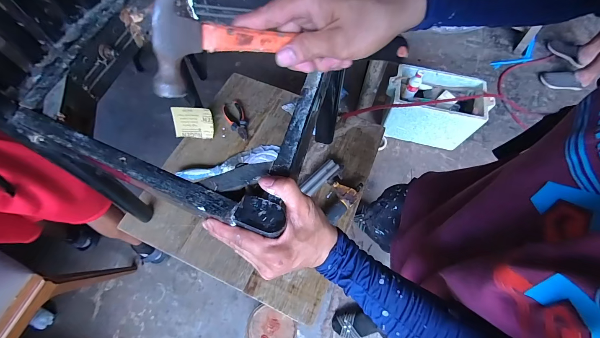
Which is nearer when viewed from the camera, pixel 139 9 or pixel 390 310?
pixel 390 310

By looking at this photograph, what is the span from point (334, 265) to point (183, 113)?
674mm

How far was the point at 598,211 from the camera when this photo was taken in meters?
0.196

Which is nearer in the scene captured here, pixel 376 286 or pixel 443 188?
pixel 376 286

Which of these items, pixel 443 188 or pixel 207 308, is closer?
pixel 443 188

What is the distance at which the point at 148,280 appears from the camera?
1100 mm

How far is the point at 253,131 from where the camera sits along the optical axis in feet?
2.765

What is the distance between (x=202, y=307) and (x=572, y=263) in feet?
3.765

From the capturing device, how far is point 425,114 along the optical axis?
3.981 ft

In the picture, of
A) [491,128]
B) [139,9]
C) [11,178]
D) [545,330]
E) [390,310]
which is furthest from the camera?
[491,128]

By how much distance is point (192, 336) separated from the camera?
39.80 inches

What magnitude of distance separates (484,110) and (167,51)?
4.369 feet

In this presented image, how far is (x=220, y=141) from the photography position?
0.831 metres

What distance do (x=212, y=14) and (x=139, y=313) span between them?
1111 millimetres

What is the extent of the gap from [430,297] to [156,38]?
1.218 ft

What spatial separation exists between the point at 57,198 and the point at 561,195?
85.8cm

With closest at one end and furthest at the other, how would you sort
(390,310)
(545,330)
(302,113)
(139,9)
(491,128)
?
(545,330), (390,310), (302,113), (139,9), (491,128)

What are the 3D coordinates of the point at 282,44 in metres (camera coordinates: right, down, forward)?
(-0.017, -0.122, 0.266)

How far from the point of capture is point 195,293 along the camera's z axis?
108.1 cm

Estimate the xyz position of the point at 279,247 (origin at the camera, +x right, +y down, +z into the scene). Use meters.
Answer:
(-0.022, 0.082, 0.283)

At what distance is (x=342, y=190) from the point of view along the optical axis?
71.3cm

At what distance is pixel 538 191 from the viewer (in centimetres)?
23.9

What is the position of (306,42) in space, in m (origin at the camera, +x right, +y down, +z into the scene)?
(0.006, -0.118, 0.254)
